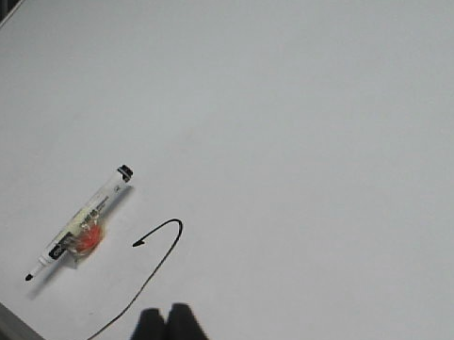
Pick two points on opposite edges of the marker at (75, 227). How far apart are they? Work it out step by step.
Physical size ≈ 13.8 cm
Edge pixels: (27, 280), (130, 170)
Size in the image = √((130 - 27)² + (280 - 170)²) = 151 px
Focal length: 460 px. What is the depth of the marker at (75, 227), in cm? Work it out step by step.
Distance = focal length · physical size / size in the image = 460 · 13.8 / 151 = 42.0 cm
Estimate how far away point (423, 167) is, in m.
0.301
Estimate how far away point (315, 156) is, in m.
0.352
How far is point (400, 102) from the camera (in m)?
0.337
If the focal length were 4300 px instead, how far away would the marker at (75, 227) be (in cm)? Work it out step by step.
Distance = focal length · physical size / size in the image = 4300 · 13.8 / 151 = 393.0 cm
